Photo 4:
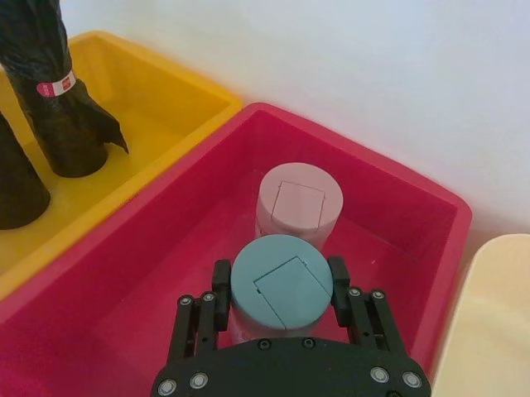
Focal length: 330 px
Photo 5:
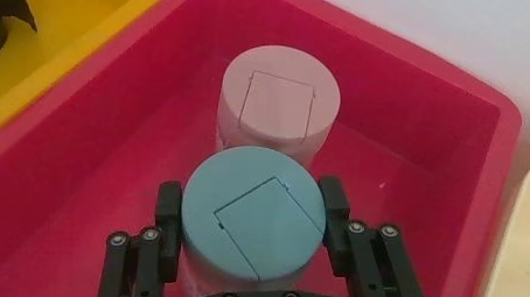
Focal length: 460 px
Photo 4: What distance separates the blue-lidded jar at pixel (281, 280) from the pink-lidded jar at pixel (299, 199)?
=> About 1.9 inches
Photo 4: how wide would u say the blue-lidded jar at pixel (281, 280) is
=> About 2.0 inches
